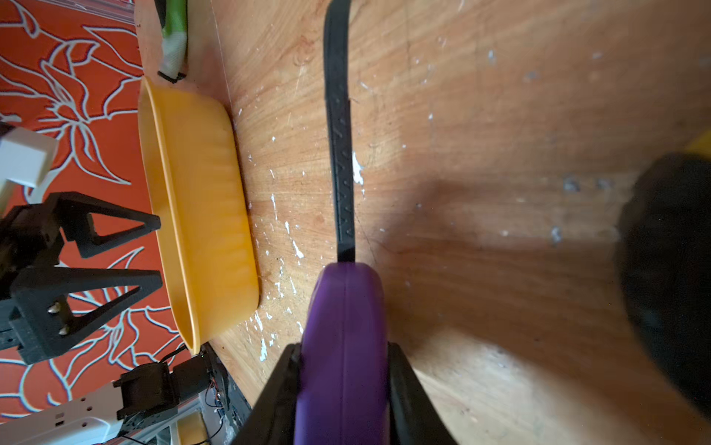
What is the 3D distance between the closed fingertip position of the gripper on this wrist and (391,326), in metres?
0.045

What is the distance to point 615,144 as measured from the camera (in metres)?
0.065

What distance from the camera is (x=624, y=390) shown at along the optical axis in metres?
0.071

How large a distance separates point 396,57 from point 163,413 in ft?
1.916

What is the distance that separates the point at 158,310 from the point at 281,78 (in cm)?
80.0

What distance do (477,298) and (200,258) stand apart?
0.218 m

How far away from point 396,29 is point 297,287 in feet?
0.568

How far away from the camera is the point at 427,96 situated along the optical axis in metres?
0.101

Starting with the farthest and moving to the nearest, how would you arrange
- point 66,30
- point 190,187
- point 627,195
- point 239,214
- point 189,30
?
1. point 66,30
2. point 189,30
3. point 239,214
4. point 190,187
5. point 627,195

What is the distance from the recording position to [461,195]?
9.7cm

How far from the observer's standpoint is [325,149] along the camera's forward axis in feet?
0.500

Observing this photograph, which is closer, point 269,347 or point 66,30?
point 269,347

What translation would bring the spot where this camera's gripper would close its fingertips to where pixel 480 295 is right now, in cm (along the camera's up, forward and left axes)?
(2.2, 0.1, -5.1)

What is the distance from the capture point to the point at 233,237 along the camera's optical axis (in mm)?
243

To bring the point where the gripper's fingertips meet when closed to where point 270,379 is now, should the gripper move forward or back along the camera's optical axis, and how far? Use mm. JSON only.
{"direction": "back", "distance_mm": 20}

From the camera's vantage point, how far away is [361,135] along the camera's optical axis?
130mm

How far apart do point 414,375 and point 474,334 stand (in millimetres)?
40

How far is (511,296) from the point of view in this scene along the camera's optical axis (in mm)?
89

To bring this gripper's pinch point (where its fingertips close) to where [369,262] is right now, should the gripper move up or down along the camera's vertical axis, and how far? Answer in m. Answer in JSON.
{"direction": "up", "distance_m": 0.027}

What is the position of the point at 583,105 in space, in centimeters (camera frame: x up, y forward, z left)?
(2.9, 6.9, -6.5)

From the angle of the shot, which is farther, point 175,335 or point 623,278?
point 175,335

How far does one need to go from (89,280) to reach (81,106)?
657 mm

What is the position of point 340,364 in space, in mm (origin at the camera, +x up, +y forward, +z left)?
(-40, 72, 2)

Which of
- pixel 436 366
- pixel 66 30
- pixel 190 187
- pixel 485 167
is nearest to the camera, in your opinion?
pixel 485 167

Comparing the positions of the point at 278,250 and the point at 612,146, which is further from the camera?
the point at 278,250

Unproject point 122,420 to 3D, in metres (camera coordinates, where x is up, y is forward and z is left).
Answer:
(-0.284, 0.372, 0.337)

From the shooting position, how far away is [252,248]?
0.263 meters
